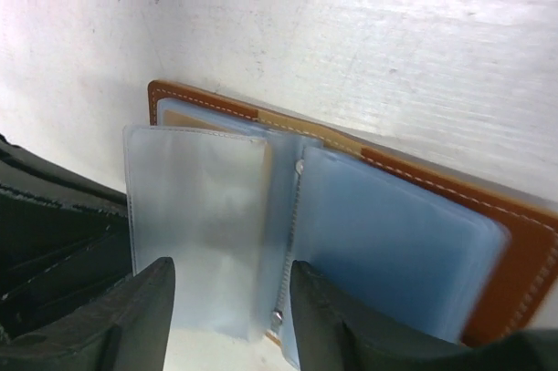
Relative to the hand, does the brown cover @ x=544, y=234 fall on the left or right?
right
